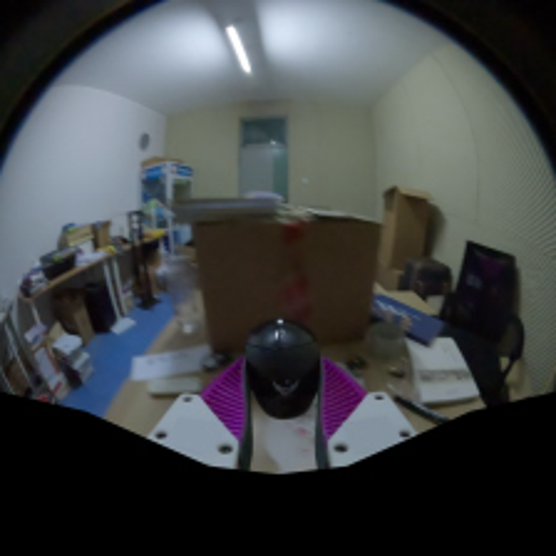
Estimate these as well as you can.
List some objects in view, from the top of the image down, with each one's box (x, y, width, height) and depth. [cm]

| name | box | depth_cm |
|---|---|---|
| white shelf | [139, 161, 55, 92] | 270.5 |
| brown cardboard box | [380, 186, 49, 85] | 175.7 |
| brown cardboard box | [194, 218, 186, 132] | 46.5 |
| brown cardboard box | [92, 221, 20, 27] | 175.4 |
| clear plastic bottle | [166, 253, 35, 82] | 53.4 |
| brown cardboard box | [377, 263, 28, 27] | 203.0 |
| blue box | [372, 293, 72, 52] | 52.2 |
| clear glass jar | [365, 323, 50, 74] | 45.8 |

